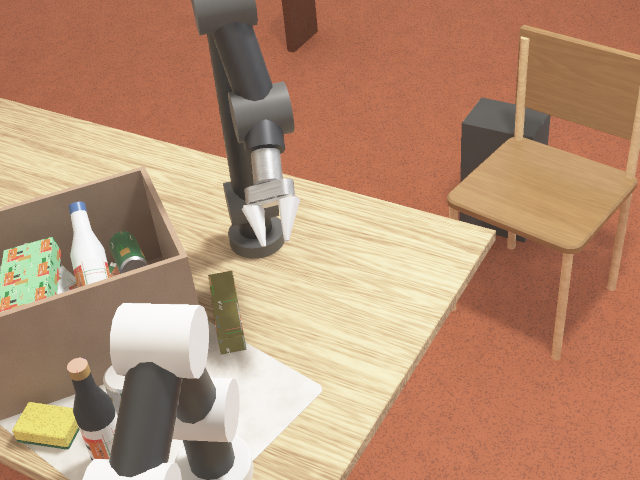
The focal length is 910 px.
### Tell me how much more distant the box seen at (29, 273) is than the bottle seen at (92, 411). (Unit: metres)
0.21

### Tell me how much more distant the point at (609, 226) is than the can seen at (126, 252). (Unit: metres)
1.61

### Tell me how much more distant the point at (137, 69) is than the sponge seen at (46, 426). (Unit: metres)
2.97

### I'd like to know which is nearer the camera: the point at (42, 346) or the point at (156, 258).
point at (42, 346)

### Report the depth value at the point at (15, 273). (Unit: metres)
1.59

